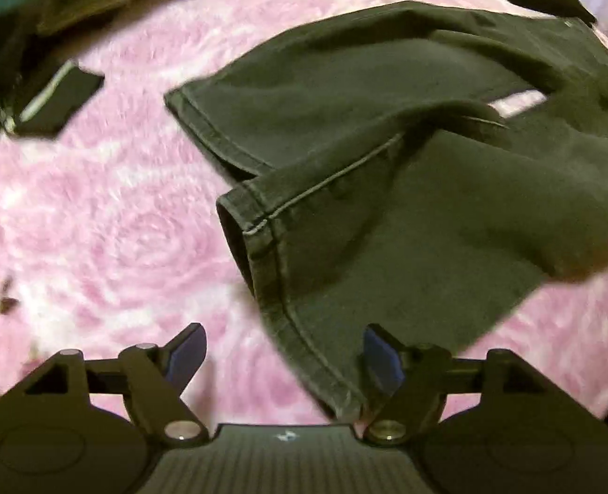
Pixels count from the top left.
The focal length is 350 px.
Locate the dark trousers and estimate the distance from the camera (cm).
(410, 171), 23.3 centimeters

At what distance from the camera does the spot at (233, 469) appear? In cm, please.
I'd say 5.1 centimeters.

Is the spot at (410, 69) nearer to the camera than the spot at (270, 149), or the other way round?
That would be the spot at (270, 149).

